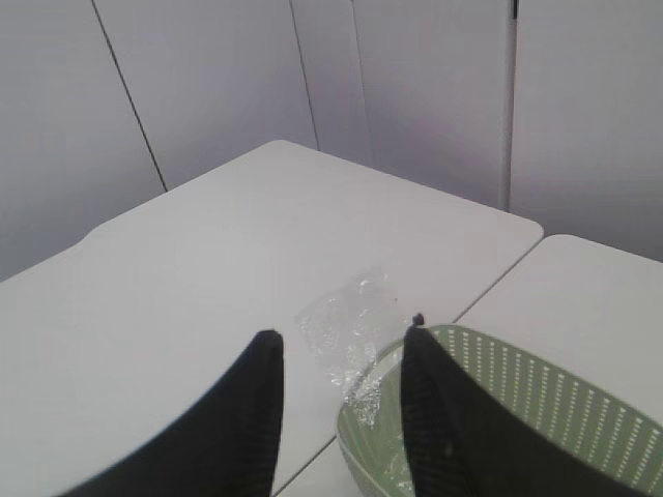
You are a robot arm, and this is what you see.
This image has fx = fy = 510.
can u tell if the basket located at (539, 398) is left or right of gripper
right

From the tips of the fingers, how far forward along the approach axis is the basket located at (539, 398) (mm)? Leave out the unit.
230

